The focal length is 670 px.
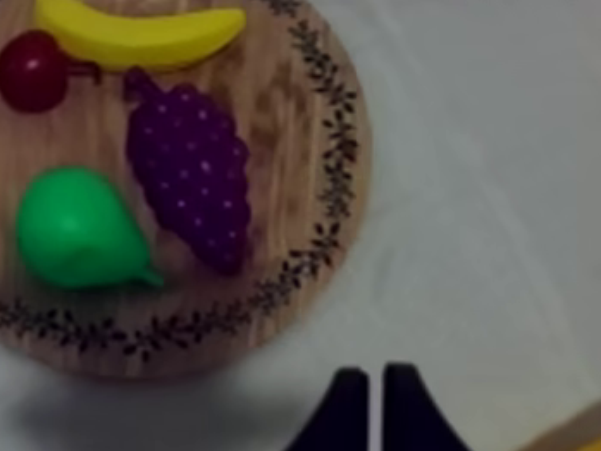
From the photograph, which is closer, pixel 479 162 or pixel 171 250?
pixel 171 250

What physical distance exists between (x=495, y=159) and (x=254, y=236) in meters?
0.190

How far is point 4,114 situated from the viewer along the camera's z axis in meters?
0.384

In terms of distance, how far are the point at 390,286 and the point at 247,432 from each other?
0.427 feet

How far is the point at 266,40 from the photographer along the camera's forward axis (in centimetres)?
44.3

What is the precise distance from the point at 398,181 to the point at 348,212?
4.9 centimetres

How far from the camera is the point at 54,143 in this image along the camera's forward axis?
389 millimetres

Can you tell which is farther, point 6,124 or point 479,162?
point 479,162

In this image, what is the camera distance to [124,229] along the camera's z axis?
1.135ft

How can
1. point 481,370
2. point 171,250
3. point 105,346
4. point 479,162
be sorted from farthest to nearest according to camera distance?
point 479,162 > point 481,370 > point 171,250 > point 105,346

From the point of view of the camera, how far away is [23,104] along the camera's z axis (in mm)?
375

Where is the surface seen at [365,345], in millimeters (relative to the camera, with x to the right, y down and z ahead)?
(40, 74, 409)

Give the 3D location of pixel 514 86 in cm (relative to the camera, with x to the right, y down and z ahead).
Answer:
(16.4, -10.9, 49.6)

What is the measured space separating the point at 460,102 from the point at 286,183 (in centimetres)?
15.3

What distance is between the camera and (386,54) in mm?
473

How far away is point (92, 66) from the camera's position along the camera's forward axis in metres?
0.394

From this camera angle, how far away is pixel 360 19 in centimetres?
47.4

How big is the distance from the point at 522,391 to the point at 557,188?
0.158 metres

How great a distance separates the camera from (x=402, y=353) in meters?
0.414

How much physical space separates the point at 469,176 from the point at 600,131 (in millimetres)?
142

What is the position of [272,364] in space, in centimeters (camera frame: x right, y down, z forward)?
(-1.7, 8.1, 39.0)

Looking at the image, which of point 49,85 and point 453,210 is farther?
point 453,210

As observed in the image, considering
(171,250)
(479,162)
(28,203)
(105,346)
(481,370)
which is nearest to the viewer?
(28,203)
